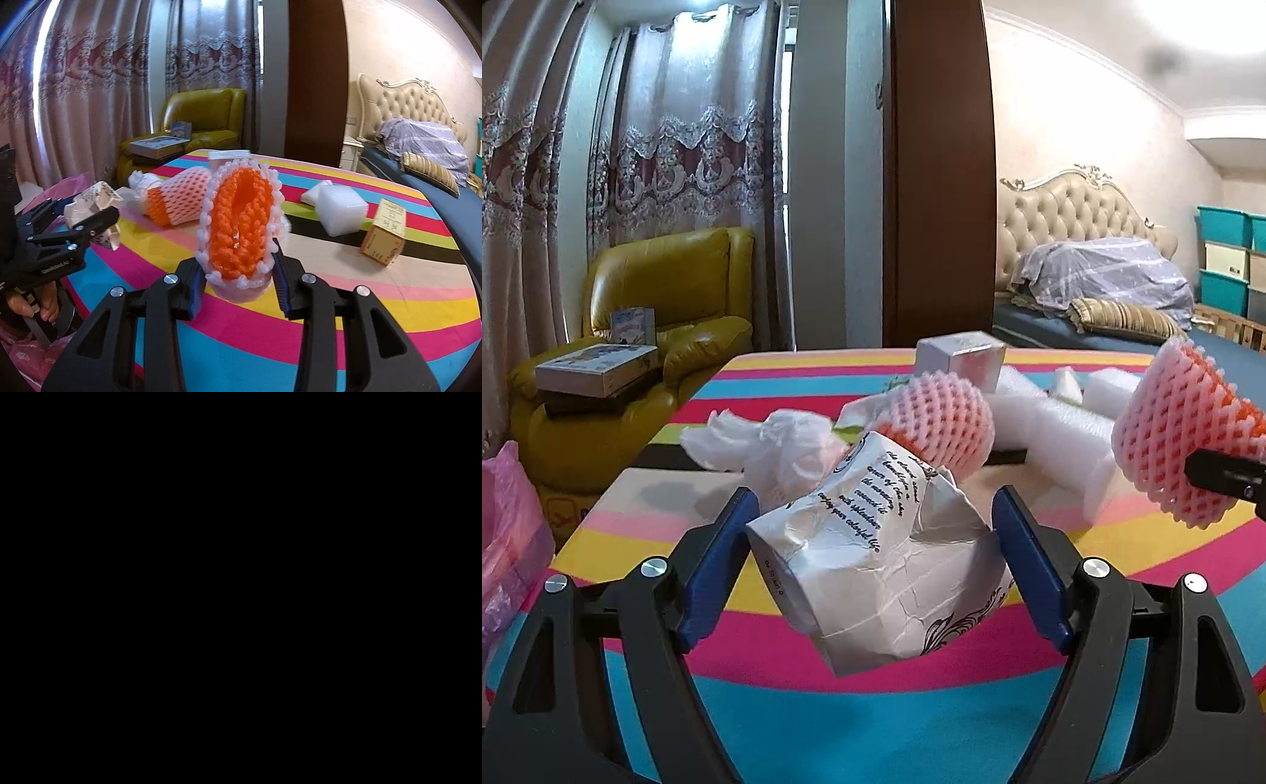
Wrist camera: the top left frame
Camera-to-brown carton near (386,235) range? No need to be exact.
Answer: about 7 inches
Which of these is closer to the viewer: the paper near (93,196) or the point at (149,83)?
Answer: the paper near (93,196)
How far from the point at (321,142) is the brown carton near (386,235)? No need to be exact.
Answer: about 26 inches
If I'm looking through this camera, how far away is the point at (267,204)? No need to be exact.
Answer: about 4 inches
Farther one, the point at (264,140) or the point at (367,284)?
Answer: the point at (264,140)
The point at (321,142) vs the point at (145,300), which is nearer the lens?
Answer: the point at (145,300)
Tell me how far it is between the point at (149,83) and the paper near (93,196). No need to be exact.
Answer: about 71 inches
